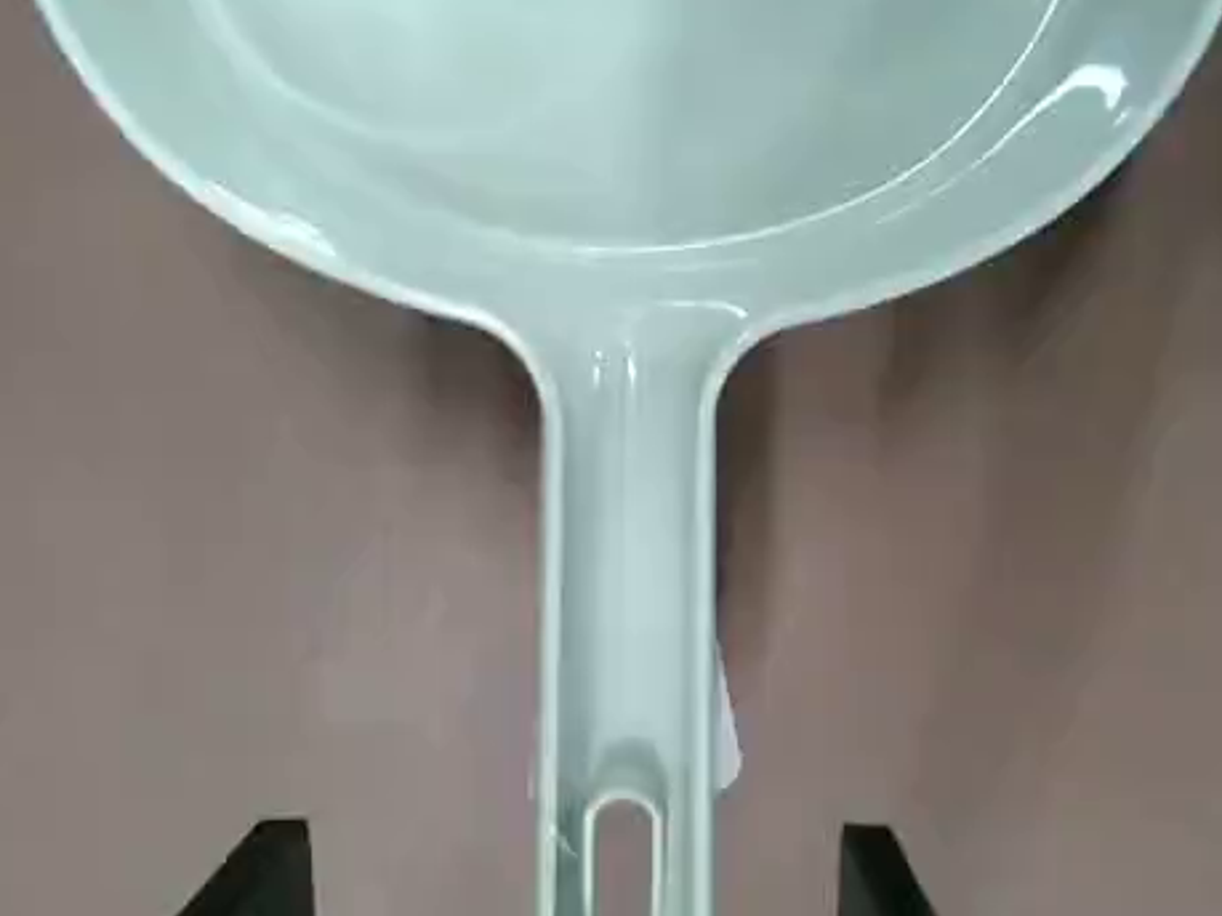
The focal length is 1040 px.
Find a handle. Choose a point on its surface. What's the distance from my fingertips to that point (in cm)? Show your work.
Where the fingertips would meet: pixel (581, 850), depth ≈ 15.6 cm
Handle: pixel (626, 392), depth ≈ 17.6 cm
Forward = object depth - fingertip depth = 17.6 - 15.6 = 2.0 cm
Right of the fingertips ≈ 0.7 cm
Down from the fingertips ≈ -7.2 cm
Total distance = √(forward² + right² + down²) = √(2.0² + 0.7² + (-7.2)²) = 7.5 cm
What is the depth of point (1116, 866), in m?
0.27
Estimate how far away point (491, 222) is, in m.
0.21
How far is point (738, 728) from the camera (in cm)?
25.9
